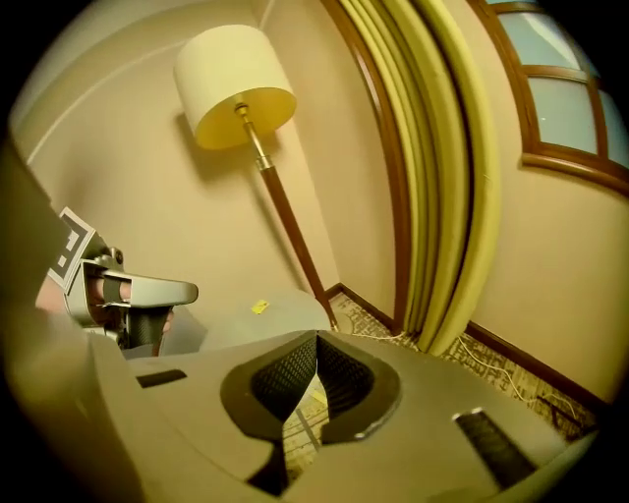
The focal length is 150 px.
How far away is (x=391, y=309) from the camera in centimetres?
78.0

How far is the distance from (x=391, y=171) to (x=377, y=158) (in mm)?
80

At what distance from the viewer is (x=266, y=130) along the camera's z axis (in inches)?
22.31

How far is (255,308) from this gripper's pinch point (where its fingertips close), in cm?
52.3

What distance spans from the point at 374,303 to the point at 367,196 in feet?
2.214

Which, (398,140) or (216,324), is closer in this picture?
(398,140)

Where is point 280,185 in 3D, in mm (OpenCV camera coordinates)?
(-144, -291, 562)

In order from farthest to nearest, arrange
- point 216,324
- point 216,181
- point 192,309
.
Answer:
point 192,309 > point 216,181 > point 216,324

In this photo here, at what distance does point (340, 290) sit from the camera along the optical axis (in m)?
1.283

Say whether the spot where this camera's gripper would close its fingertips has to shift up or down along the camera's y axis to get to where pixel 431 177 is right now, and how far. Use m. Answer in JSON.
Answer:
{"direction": "up", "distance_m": 0.304}

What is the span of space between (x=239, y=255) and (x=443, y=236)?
98.1 centimetres

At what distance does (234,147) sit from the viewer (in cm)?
64.2

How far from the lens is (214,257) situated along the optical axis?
2.514 ft

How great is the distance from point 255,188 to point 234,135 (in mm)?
308

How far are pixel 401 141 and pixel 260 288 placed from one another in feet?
3.463

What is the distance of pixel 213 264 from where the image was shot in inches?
30.44

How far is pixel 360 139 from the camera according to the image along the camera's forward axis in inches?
18.20

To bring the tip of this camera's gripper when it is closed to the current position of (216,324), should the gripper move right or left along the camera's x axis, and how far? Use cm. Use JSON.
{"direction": "left", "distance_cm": 38.4}

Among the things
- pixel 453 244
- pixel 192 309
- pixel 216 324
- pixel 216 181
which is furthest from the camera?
pixel 192 309

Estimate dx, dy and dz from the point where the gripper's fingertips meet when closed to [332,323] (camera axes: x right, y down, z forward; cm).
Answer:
(11.9, 40.0, 82.9)

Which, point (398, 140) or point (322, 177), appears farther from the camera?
point (322, 177)

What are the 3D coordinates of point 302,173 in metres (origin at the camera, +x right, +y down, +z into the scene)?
(-0.087, -0.526, 0.864)

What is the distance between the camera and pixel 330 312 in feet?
2.988

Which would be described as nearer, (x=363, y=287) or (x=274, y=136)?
(x=274, y=136)

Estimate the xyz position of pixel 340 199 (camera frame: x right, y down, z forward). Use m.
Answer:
(0.132, -0.302, 0.758)

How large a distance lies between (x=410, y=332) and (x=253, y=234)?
1146mm

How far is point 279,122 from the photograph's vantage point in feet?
1.767
